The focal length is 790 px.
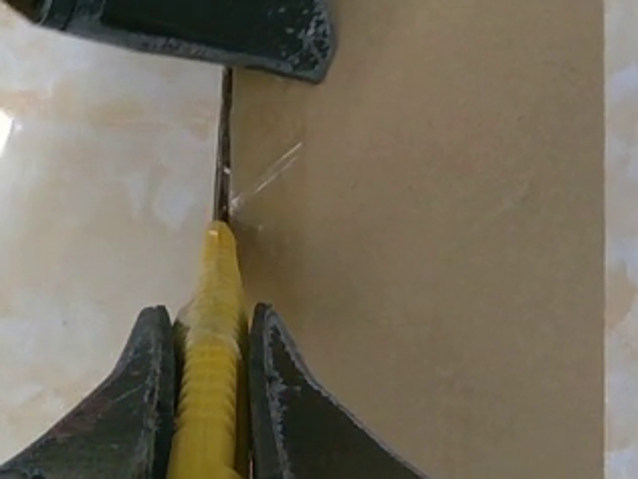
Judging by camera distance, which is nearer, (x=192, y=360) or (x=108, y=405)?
(x=108, y=405)

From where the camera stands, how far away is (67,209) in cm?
25.0

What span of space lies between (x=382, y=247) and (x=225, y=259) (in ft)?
0.169

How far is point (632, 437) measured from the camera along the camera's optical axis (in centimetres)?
24.3

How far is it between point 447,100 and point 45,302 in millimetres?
141

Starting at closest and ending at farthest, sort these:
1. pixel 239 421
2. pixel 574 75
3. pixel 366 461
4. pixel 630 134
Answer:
pixel 366 461, pixel 239 421, pixel 574 75, pixel 630 134

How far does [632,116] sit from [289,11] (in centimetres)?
12.2

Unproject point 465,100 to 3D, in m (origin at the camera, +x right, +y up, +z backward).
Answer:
(0.035, 0.034, -0.196)

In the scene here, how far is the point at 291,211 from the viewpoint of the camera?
199mm

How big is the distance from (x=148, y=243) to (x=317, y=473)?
180 millimetres

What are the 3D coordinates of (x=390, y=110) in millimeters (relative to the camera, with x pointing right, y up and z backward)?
(17, 32, -198)

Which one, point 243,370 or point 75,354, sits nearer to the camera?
point 243,370

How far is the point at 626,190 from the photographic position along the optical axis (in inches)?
9.68

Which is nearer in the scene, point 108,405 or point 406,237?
point 108,405

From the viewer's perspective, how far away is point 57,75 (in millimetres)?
252

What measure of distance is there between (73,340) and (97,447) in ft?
0.570

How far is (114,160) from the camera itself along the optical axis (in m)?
0.250

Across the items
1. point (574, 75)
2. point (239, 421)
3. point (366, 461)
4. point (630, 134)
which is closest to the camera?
point (366, 461)

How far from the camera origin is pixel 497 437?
194 mm

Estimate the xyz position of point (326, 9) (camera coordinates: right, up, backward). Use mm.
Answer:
(1, 54, -187)

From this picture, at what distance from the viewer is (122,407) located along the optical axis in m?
0.096

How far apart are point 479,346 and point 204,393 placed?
0.330 ft

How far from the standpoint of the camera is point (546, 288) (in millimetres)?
195
